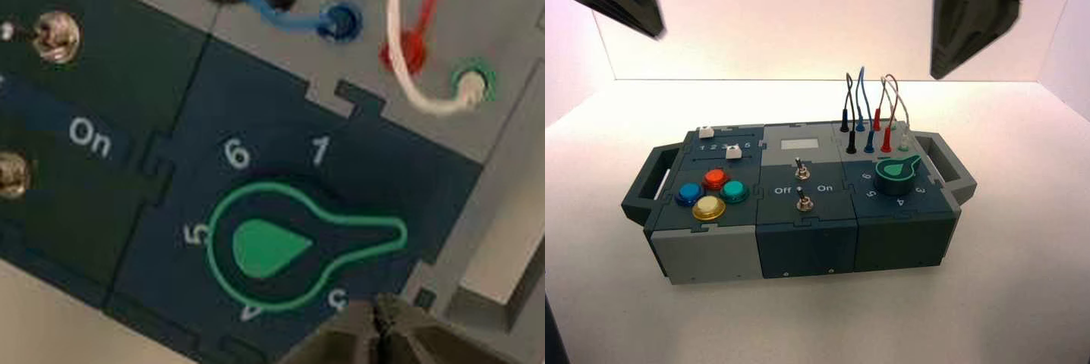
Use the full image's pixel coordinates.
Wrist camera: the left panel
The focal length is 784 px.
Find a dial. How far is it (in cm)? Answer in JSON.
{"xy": [290, 244], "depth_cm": 24.9}
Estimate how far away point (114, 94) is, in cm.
27.0
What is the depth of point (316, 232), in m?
0.252
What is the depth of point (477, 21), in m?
0.245
